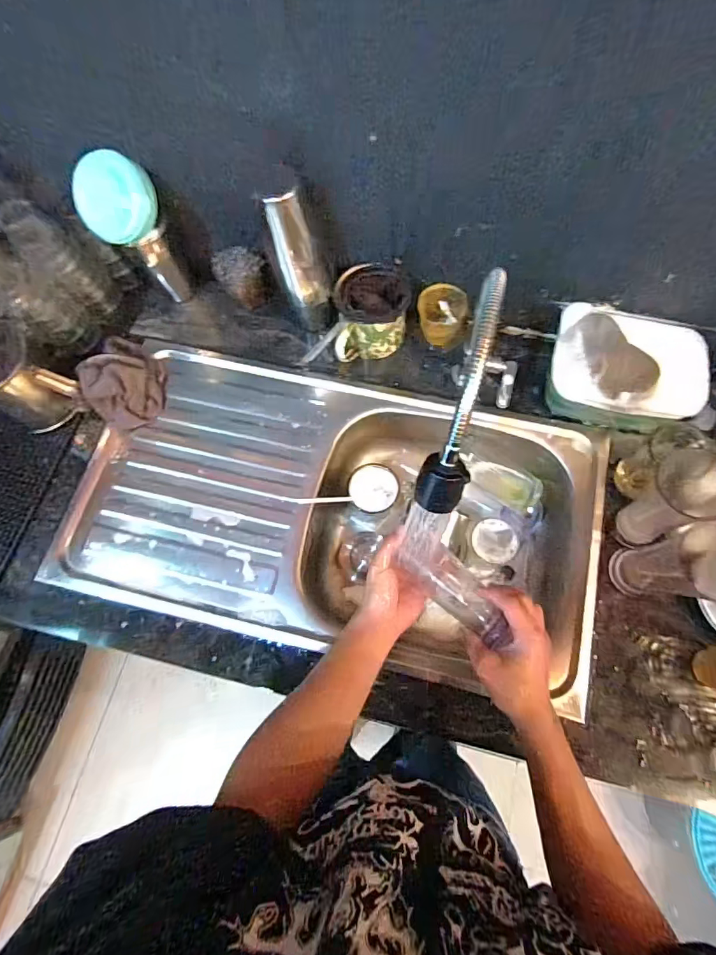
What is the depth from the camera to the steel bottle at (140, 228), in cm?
68.1
